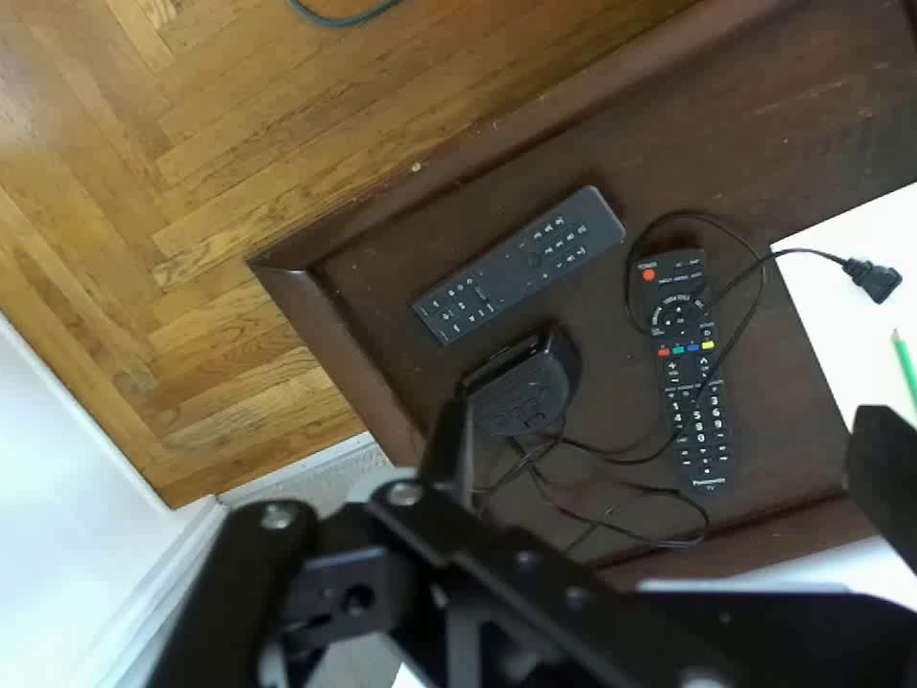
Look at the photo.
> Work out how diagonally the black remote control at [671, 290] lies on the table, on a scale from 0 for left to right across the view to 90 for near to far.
72°
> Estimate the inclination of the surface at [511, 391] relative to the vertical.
89°
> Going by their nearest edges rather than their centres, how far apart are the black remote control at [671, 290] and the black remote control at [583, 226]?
2 cm
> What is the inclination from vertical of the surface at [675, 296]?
88°
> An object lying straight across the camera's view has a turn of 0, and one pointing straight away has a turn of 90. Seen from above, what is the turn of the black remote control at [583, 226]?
39°
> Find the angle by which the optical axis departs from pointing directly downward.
30°
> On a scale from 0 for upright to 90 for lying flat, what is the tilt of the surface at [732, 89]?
90°
